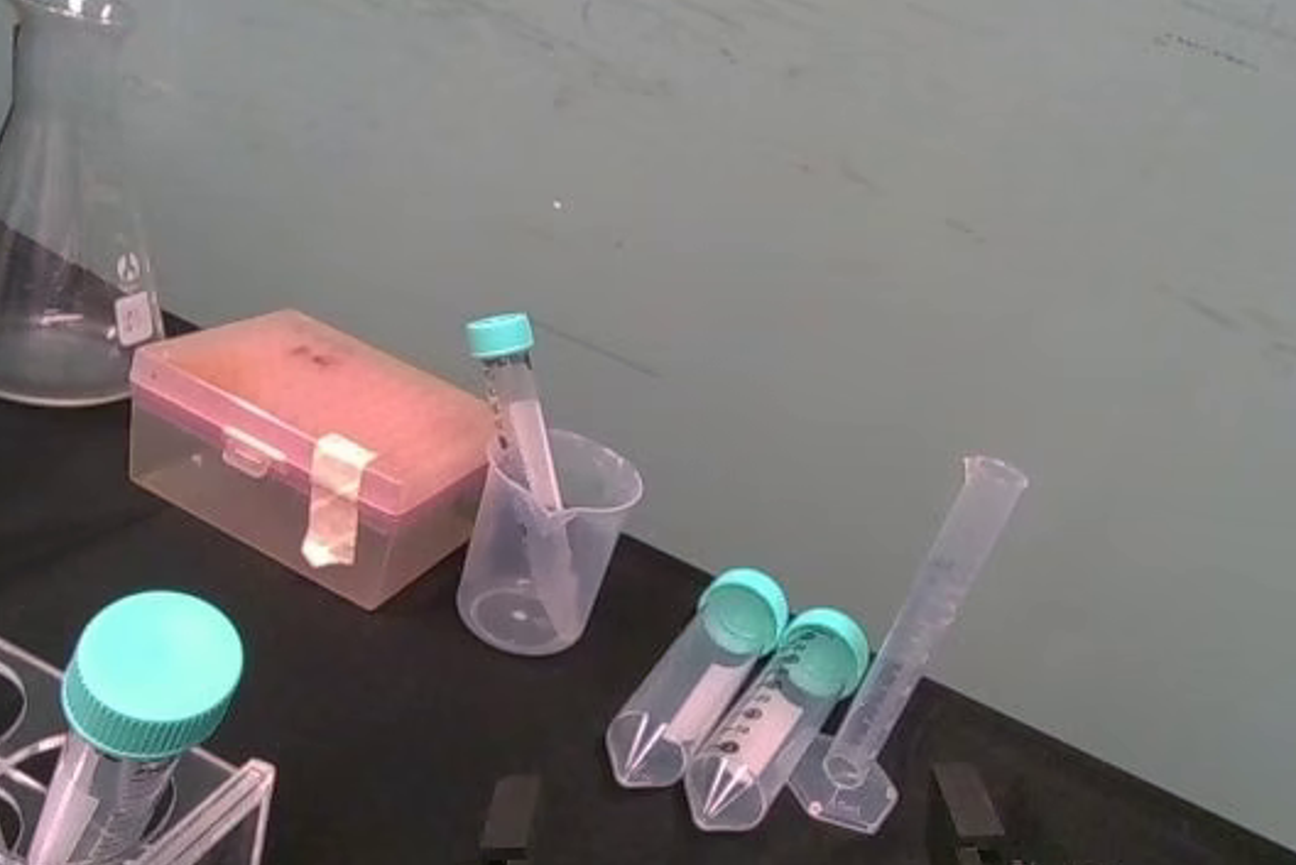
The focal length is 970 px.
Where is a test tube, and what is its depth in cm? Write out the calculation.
Pixel: (696, 679)
Edges: (661, 656), (729, 704)
Size in pixels = √((729 − 661)² + (704 − 656)²) = 83 px
Physical size ≈ 3.1 cm
Distance = focal length × physical size ÷ size in pixels = 970 × 3.1 ÷ 83 = 36.2 cm
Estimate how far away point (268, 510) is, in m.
0.341
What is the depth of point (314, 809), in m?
0.268
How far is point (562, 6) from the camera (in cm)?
64.2
